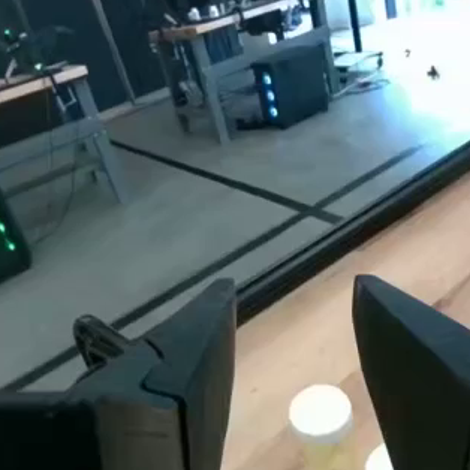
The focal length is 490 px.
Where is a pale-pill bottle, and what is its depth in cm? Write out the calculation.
Position in the image: (322, 416)
Edge pixels: (294, 433), (351, 430)
Apparent size = sqrt((351 - 294)^2 + (433 - 430)^2) = 57 px
Actual size: about 2.3 cm
Depth = focal length * actual size / apparent size = 490 * 2.3 / 57 = 19.8 cm
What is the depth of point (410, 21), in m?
3.840
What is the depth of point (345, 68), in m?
3.501
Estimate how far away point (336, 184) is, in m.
2.143
